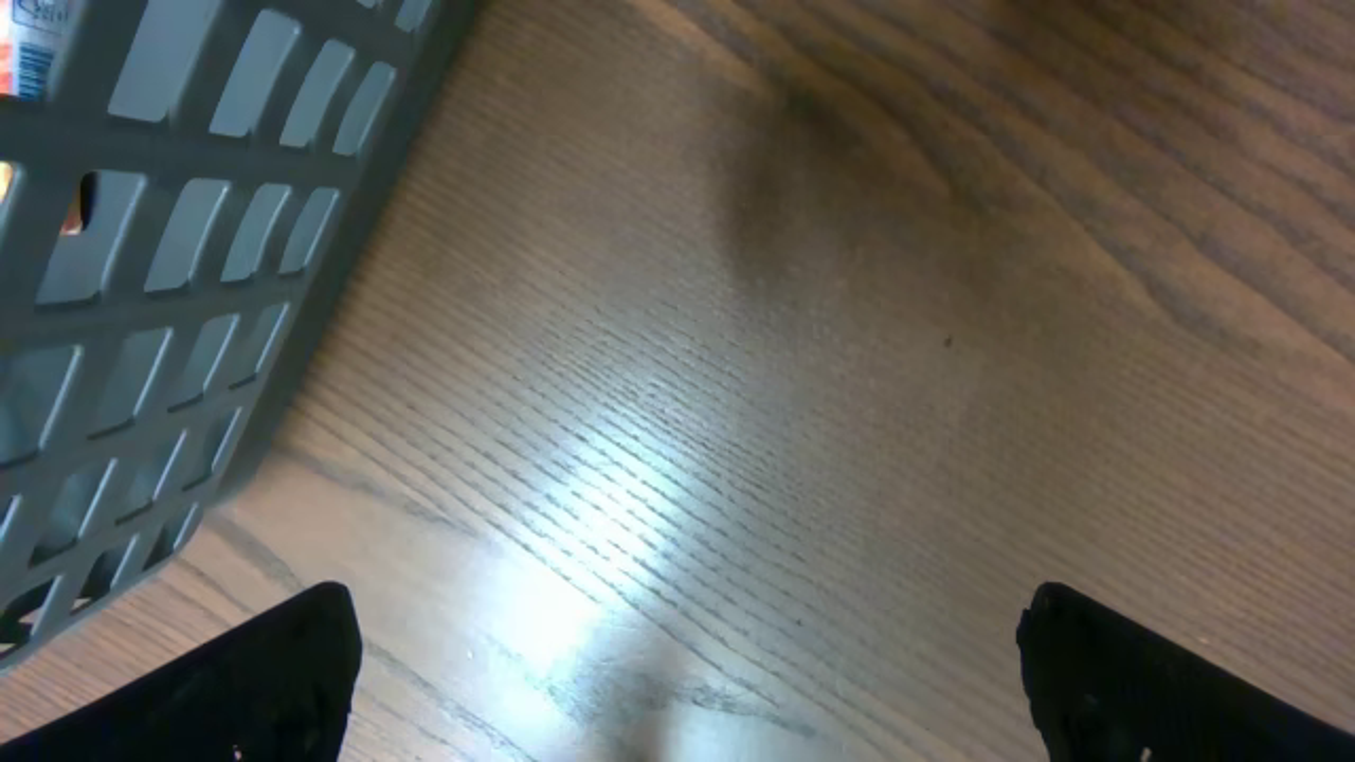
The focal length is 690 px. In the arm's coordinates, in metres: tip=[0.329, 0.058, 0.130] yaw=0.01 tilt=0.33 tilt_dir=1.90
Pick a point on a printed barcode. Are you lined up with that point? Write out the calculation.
Printed barcode: at (39, 60)
Going straight down, the gripper lands at: (724, 422)
Gap right in the image ≈ -0.095 m
Gap up in the image ≈ 0.077 m
Image right, in the arm's axes = (cos(yaw), sin(yaw)) = (cos(0.01), sin(0.01)) = (1.000, 0.010)
Image up, in the arm's axes = (-sin(yaw), cos(yaw)) = (-0.010, 1.000)
Move = gap right × image right + gap up × image up = -0.095 × (1.000, 0.010) + 0.077 × (-0.010, 1.000) = (-0.096, 0.076) m
Target = tip + move = (0.329, 0.058) + (-0.096, 0.076) = (0.233, 0.134) m
Length of the move = √((-0.096)² + 0.076²) = 0.122 m
Lined up (within 0.02 m)? 0.122 ≥ 0.02, so no
